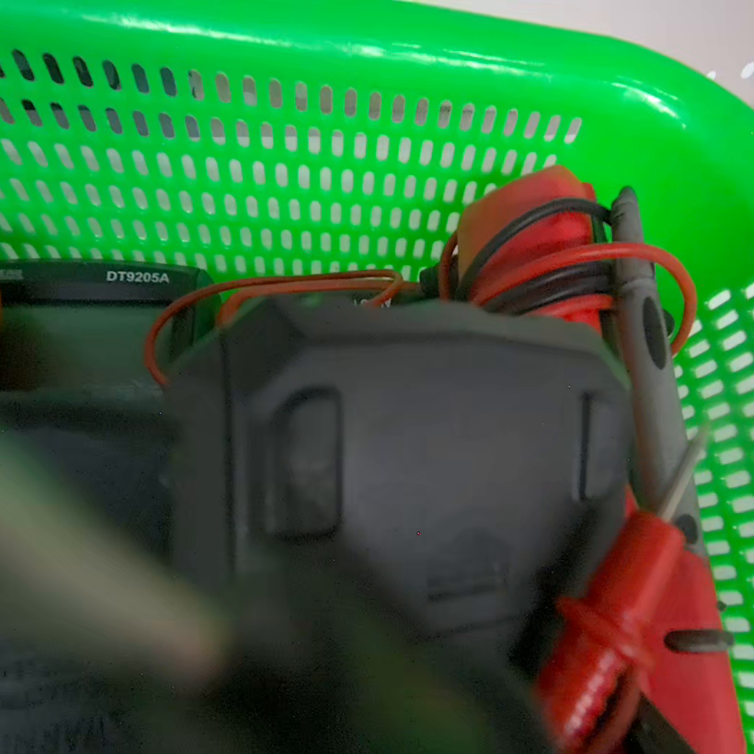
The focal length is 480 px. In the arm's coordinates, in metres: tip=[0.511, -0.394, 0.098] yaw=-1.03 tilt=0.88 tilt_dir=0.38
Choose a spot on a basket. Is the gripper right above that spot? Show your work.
Basket: at (276, 135)
Going straight down, the gripper lands at: (418, 693)
Offset right in the picture ≈ -0.044 m
Offset up in the picture ≈ 0.145 m
Picture right, in the arm's axes = (cos(yaw), sin(yaw)) = (cos(-1.03), sin(-1.03)) = (0.515, -0.857)
Picture up, in the arm's axes = (-sin(yaw), cos(yaw)) = (0.857, 0.515)
Move = offset right · picture right + offset up · picture up = -0.044 · (0.515, -0.857) + 0.145 · (0.857, 0.515) = (0.102, 0.112) m
Target = tip + move = (0.511, -0.394) + (0.102, 0.112) = (0.613, -0.282) m
Distance to move = √(0.102² + 0.112²) = 0.151 m
Lined up (within 0.02 m)? 0.151 ≥ 0.02, so no
